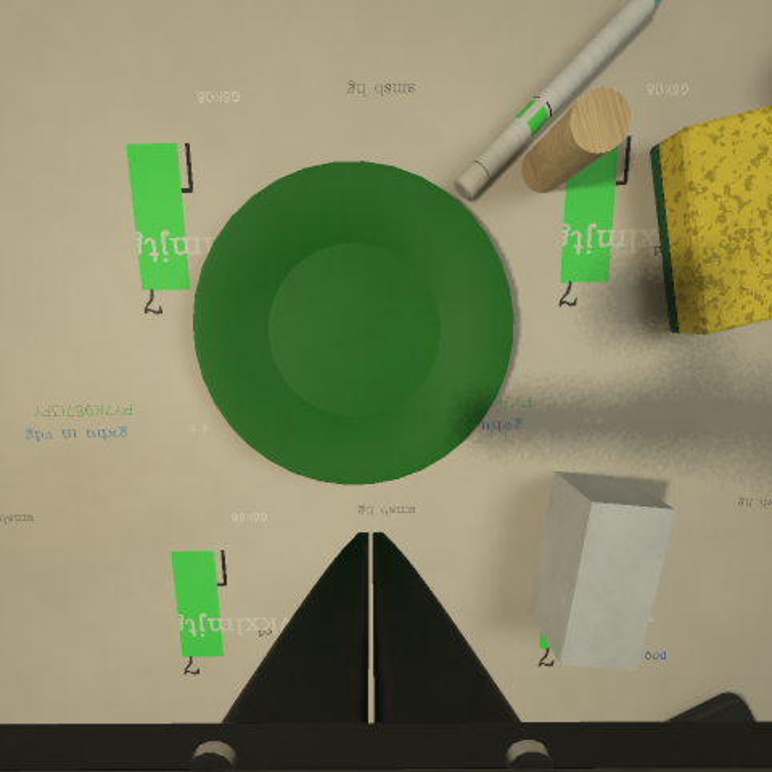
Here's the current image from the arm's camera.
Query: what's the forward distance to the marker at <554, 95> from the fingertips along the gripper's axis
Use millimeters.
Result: 123 millimeters
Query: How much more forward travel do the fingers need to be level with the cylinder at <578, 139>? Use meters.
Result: 0.082 meters
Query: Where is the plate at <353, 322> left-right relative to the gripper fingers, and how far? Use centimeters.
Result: 1.0 centimeters left
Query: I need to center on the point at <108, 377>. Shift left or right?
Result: Left
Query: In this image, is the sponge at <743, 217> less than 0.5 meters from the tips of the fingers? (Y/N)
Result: Y
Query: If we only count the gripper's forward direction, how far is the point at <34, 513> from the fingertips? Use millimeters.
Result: 143 millimeters
